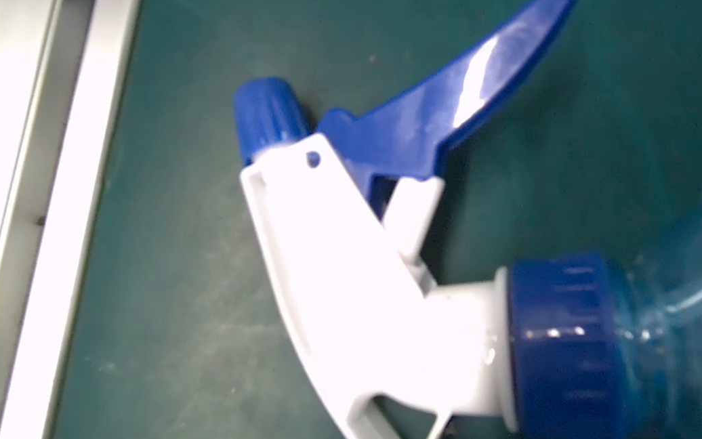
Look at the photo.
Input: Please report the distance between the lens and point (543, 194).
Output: 4.0 inches
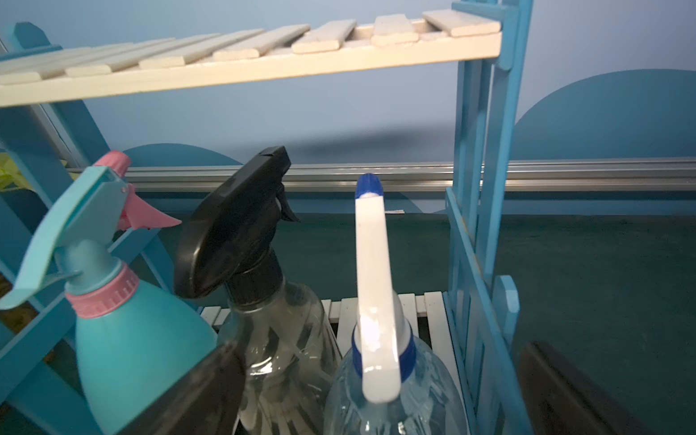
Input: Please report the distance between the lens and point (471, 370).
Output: 9.2 inches
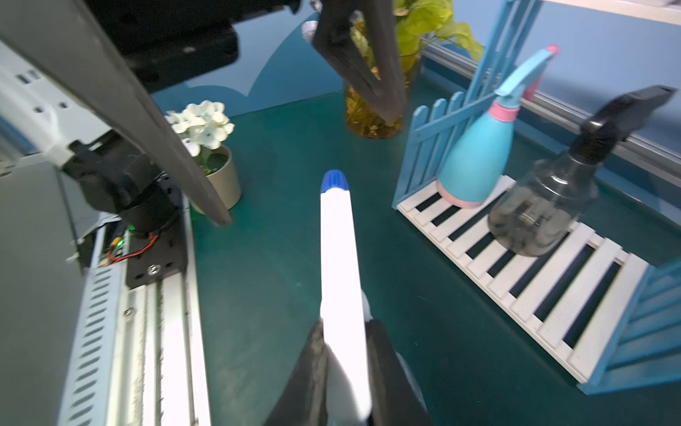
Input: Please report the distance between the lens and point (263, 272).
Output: 13.4 inches
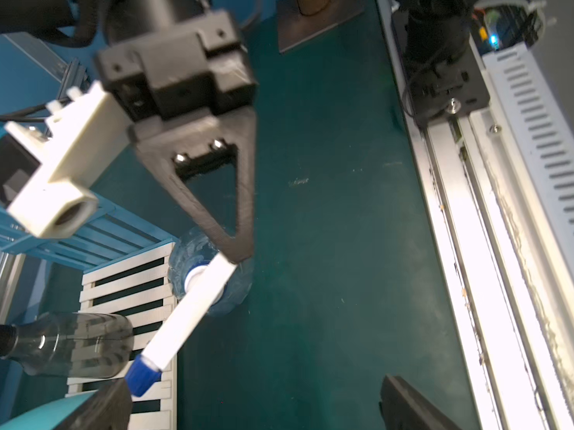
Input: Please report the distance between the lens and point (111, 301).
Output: 14.9 inches
